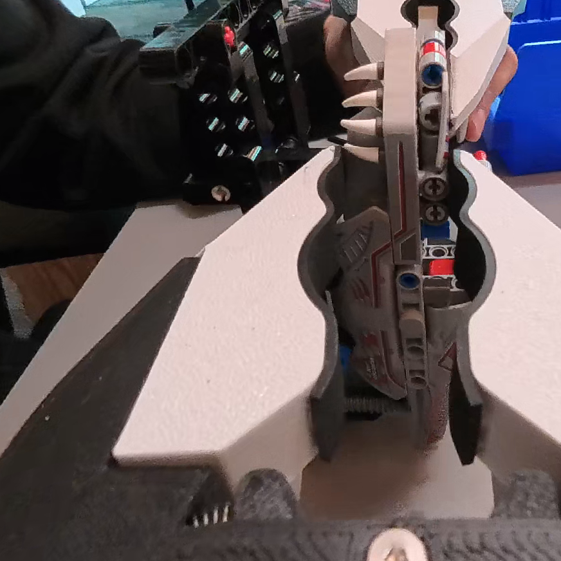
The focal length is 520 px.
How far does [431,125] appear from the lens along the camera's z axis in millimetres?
118

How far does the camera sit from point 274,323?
85mm

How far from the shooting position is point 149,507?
0.067m

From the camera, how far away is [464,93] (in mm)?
157

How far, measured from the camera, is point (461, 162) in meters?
0.113

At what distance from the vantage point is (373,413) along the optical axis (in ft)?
0.771

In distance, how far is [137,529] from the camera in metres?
0.065

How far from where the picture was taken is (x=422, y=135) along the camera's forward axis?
0.120 m

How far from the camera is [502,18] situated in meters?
0.174
